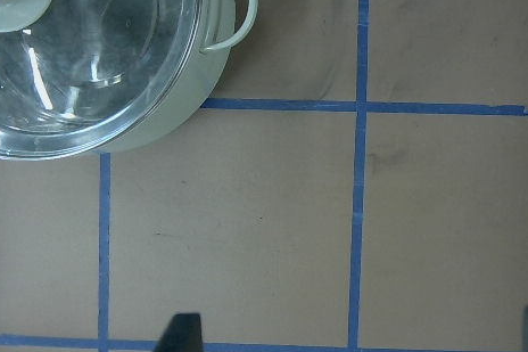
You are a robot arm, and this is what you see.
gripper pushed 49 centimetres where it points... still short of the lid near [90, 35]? Nope.
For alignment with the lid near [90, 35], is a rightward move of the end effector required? Nope.
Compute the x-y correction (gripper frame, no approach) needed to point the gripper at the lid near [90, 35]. 18.0 centimetres left / 10.2 centimetres up.
